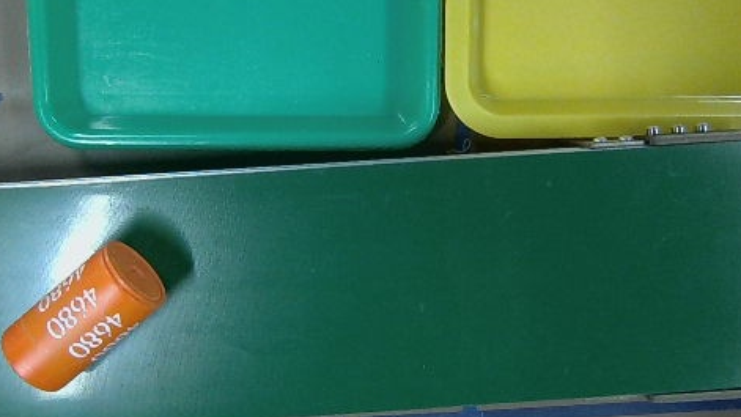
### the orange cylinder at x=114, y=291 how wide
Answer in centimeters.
approximately 4.5 cm

